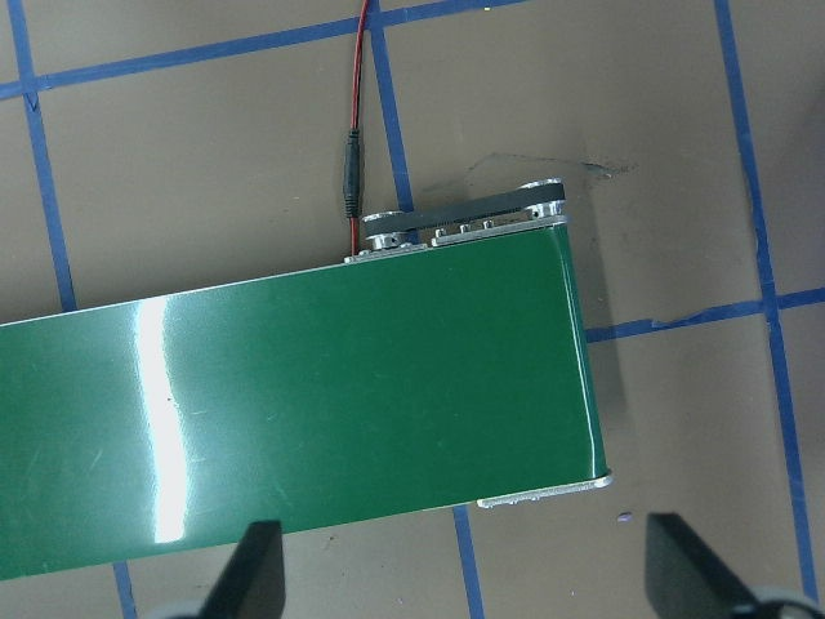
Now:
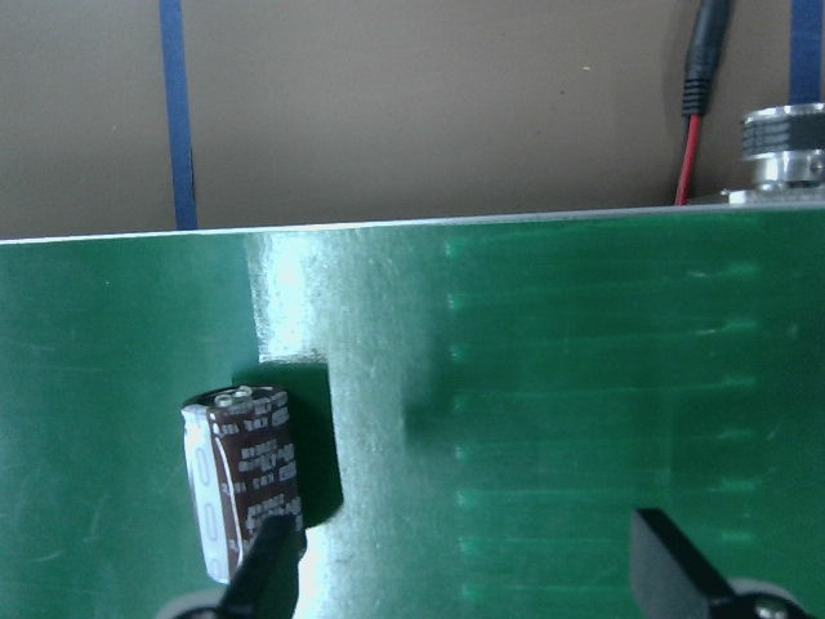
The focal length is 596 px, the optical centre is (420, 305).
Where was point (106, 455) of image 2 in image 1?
[39, 449]
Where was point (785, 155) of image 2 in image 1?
[381, 236]
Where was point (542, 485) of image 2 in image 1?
[286, 411]
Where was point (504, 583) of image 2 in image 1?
[276, 467]
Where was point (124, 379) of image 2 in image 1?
[46, 401]
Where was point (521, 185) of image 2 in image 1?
[272, 262]
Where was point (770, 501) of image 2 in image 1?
[389, 395]
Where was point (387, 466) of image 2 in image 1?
[206, 419]
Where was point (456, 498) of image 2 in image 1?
[245, 428]
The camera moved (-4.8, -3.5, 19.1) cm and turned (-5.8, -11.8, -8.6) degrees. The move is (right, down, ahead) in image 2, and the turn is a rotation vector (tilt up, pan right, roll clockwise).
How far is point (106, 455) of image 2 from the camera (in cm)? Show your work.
Same point in image 1: (39, 449)
Lens distortion: small
Without the rotation = (39, 449) rotated by (5.8, 11.8, 8.6) degrees = (187, 332)
Disparity in y = 332 - 455 = -123 px
Pixels from centre = 332 - 305 = 27 px
Depth = (focal length * move down - pixels from centre * move ahead) / disparity = (596 * (-3.5) - 27 * 19.1) / (-123) = (-2086 - 515.7) / (-123) = -2601.7 / (-123) = 21.2 cm
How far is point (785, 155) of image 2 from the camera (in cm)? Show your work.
Same point in image 1: (381, 236)
Lens distortion: small
Without the rotation = (381, 236) rotated by (5.8, 11.8, 8.6) degrees = (520, 177)
Disparity in x = 520 - 785 = -265 px
Pixels from centre = 520 - 420 = 100 px
Depth = (focal length * move right - pixels from centre * move ahead) / disparity = (596 * (-4.8) - 100 * 19.1) / (-265) = (-2860.8 - 1910) / (-265) = -4770.8 / (-265) = 18.0 cm
